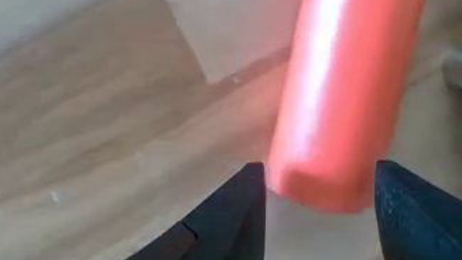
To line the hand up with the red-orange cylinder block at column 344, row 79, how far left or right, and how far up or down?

right: 0.005 metres and up: 0.021 metres

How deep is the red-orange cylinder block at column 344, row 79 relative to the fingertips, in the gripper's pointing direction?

about 0.011 metres

